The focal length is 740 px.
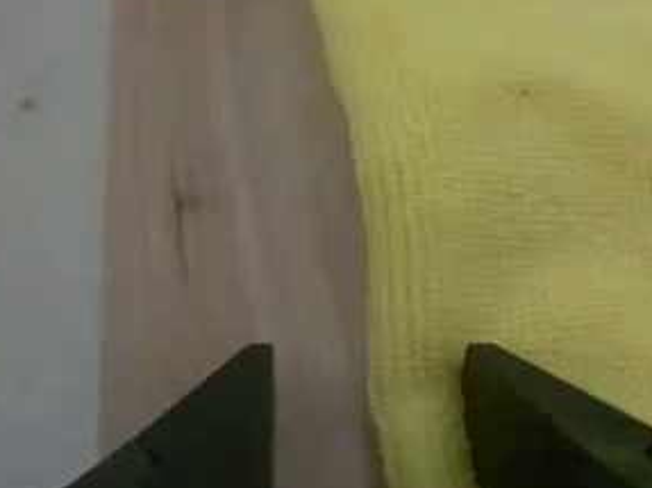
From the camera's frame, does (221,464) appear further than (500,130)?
No

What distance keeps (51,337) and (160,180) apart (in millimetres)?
30

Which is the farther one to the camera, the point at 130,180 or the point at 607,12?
the point at 607,12

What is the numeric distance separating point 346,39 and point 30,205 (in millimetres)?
58

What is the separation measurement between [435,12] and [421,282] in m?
0.06

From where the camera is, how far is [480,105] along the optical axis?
0.12 meters

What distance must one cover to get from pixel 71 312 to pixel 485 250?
60 mm

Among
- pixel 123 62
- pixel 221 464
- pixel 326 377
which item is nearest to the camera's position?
pixel 221 464

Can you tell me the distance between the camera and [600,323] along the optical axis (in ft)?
0.35

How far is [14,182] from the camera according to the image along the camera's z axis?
0.11 m

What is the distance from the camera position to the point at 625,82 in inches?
5.10

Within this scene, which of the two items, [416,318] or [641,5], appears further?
[641,5]

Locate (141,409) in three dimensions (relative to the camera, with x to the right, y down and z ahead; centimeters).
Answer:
(-2.5, 2.2, 9.8)

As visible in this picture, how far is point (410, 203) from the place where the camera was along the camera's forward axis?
0.11 m

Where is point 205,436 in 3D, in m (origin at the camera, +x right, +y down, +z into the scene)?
(-0.012, 0.019, 0.074)

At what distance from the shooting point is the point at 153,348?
4.01 inches

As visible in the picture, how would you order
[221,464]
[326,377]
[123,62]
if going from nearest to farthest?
[221,464]
[326,377]
[123,62]

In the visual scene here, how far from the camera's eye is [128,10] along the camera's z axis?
5.23 inches

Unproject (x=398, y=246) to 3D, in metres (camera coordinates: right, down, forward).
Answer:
(0.010, 0.000, 0.106)

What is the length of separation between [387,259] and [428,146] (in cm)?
2.0

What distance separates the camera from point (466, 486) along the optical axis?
0.307 feet

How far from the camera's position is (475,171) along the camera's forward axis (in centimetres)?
11.3
